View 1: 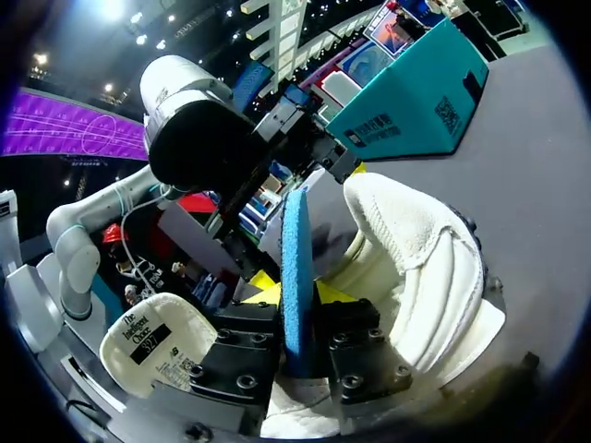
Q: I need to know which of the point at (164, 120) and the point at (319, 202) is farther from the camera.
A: point at (319, 202)
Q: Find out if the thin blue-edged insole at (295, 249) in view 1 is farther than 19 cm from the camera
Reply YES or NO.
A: NO
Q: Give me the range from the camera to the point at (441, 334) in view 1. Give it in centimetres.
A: 4.9
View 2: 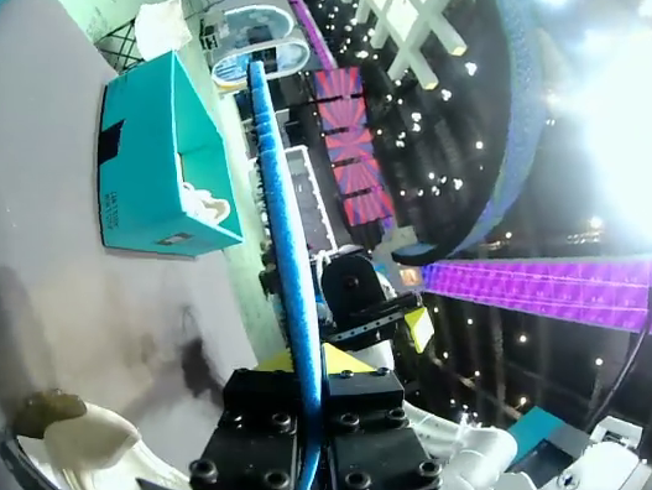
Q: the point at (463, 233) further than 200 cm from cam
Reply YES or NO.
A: YES
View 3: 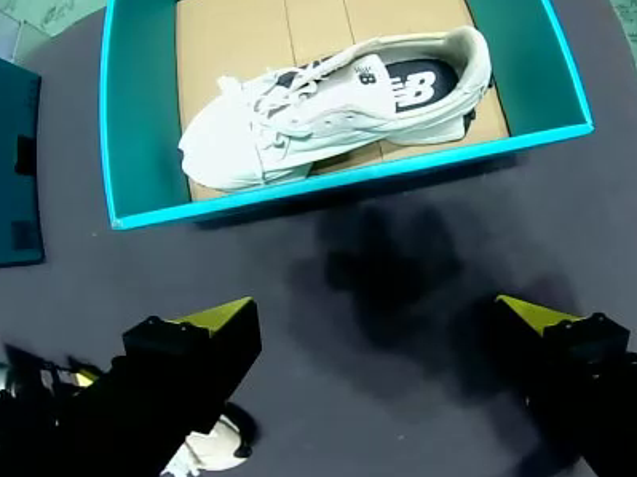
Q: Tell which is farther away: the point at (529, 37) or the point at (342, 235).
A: point at (342, 235)
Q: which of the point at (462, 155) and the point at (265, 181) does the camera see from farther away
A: point at (265, 181)
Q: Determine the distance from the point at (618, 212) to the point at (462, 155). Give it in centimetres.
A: 30.3
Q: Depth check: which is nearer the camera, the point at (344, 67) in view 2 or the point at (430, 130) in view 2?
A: point at (430, 130) in view 2
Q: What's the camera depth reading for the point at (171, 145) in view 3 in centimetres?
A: 32.6
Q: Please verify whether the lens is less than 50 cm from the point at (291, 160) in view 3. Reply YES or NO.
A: YES
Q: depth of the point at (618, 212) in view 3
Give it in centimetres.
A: 29.7
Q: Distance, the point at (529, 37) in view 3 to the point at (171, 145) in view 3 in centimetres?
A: 36.0
